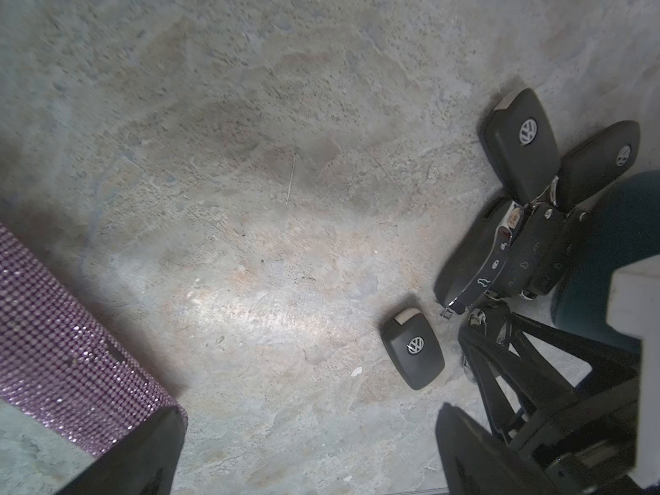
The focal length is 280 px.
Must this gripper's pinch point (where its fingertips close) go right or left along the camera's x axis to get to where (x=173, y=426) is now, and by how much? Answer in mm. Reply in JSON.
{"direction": "left", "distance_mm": 43}

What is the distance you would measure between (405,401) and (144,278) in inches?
8.23

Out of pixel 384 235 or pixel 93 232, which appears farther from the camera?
pixel 384 235

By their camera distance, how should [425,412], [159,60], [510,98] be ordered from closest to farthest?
[159,60] → [510,98] → [425,412]

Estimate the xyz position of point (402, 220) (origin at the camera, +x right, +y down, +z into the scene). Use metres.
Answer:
(0.043, -0.015, 0.173)

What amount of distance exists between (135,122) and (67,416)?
11.4 centimetres

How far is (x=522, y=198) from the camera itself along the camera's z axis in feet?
0.612

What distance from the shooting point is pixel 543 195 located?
20.0 cm

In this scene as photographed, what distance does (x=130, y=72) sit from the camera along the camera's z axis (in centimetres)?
10.5

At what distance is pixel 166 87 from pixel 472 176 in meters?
0.173

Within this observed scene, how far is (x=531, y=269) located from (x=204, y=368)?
0.227 m

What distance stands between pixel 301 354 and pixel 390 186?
111mm

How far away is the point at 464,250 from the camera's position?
0.190 metres

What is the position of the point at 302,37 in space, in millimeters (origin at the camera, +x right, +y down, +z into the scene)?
(-13, -86, 124)

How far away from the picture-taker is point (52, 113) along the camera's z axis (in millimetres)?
100

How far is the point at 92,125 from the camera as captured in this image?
0.105 m

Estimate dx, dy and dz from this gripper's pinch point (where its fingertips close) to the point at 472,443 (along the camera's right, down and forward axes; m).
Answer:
(0.044, -0.006, -0.019)

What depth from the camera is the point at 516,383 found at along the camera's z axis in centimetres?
16.4

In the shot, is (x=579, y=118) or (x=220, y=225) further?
(x=579, y=118)

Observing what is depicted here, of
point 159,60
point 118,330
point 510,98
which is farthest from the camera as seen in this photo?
point 510,98

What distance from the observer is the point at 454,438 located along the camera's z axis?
3.21 inches

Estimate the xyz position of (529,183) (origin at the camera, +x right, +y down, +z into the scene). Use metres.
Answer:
(0.122, -0.036, 0.182)

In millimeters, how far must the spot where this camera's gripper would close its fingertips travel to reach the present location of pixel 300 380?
94

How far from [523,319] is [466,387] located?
0.265 feet

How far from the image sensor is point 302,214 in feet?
0.486

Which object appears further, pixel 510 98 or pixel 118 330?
pixel 510 98

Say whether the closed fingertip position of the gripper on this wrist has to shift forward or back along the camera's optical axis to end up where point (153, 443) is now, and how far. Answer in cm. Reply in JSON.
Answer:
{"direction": "back", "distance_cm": 2.1}
